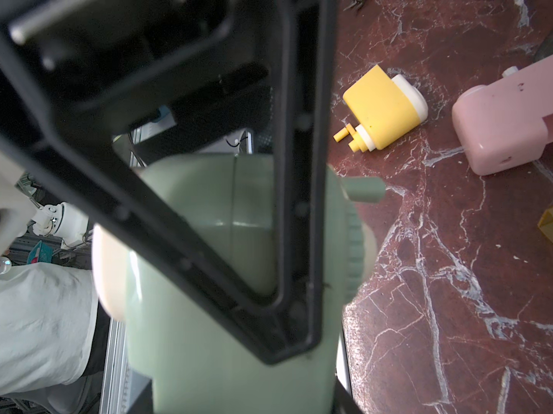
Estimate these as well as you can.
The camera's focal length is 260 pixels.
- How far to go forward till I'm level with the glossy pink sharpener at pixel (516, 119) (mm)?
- 176 mm.
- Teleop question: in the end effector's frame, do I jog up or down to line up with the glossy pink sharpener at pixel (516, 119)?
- Up.
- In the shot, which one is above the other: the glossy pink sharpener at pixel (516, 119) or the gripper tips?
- The glossy pink sharpener at pixel (516, 119).
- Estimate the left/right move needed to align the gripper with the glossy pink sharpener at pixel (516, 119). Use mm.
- Right 235 mm.
